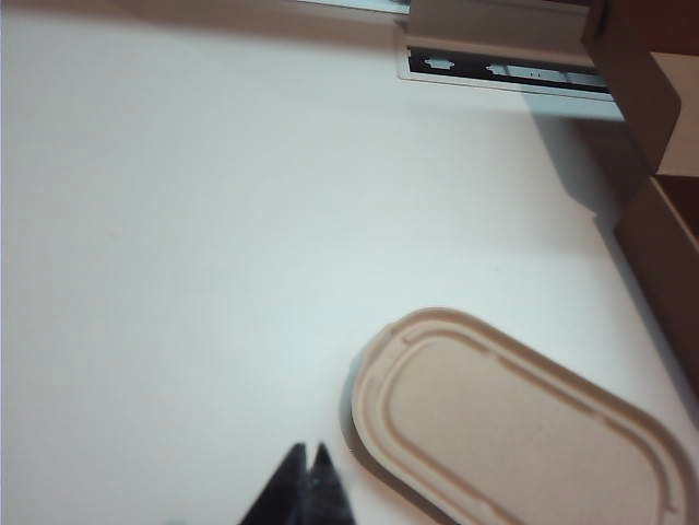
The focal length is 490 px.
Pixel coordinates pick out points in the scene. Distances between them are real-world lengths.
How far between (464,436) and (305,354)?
107 millimetres

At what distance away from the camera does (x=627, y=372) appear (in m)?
0.334

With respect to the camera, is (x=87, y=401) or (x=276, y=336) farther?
(x=276, y=336)

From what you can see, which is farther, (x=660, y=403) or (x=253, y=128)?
(x=253, y=128)

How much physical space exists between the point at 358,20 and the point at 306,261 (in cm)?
40.2

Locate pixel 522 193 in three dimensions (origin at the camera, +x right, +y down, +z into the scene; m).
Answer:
(0.146, -0.063, 0.442)

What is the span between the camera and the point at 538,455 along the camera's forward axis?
0.931 feet

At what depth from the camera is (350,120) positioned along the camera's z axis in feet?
1.579

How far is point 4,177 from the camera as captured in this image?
1.245 ft

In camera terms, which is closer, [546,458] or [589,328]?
[546,458]

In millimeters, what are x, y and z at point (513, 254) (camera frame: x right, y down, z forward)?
(122, -8, 392)

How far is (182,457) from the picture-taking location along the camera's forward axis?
265 millimetres

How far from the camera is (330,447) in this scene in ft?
0.912

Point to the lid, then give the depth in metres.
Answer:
[513, 420], 0.295 metres

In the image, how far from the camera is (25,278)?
32.4 cm

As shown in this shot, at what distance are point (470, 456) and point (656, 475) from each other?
4.24 inches

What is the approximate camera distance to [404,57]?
0.577 m

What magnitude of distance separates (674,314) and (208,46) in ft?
1.662
